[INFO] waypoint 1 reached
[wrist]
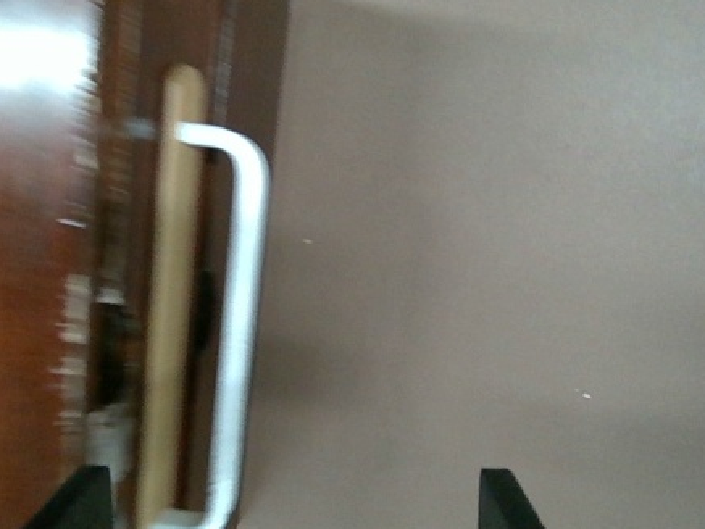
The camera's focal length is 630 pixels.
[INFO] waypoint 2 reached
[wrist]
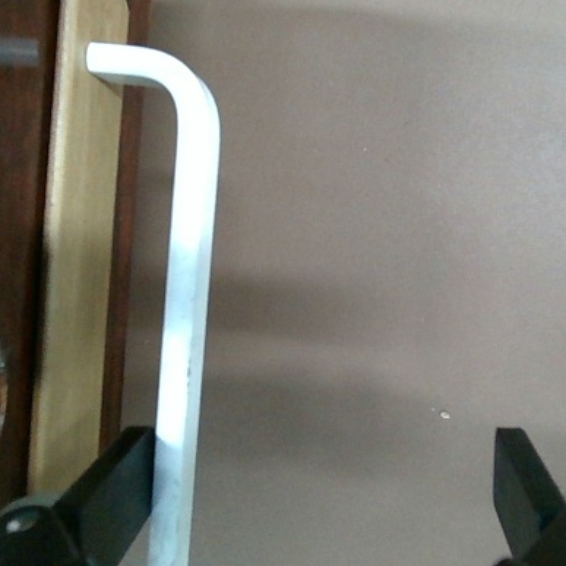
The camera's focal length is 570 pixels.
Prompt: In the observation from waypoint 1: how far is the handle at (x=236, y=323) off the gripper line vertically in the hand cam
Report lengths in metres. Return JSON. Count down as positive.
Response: {"down_m": -0.034}

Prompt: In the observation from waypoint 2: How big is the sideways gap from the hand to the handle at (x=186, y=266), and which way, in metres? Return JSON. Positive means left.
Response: {"left_m": 0.032}

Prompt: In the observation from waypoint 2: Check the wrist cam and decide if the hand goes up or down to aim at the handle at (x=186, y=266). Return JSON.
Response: {"estimate": "up"}

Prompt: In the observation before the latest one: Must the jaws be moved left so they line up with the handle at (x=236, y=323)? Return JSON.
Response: {"estimate": true}

